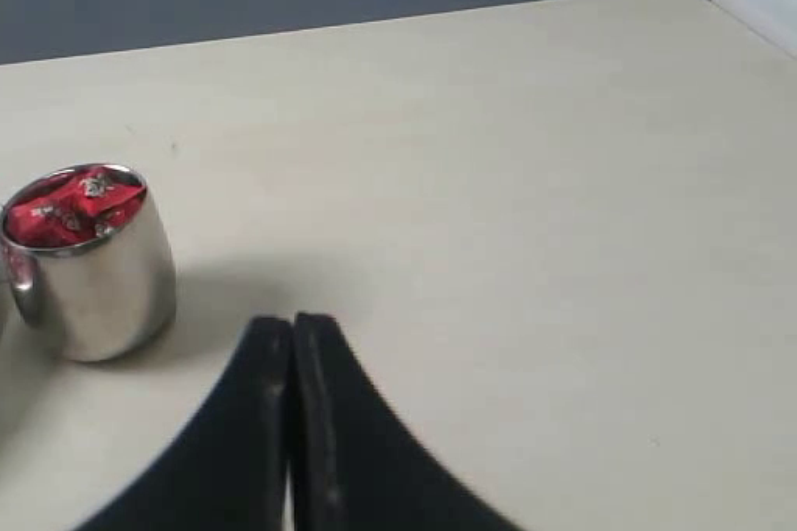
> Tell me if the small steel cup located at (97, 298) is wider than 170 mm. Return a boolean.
false
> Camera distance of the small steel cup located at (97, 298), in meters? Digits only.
0.338
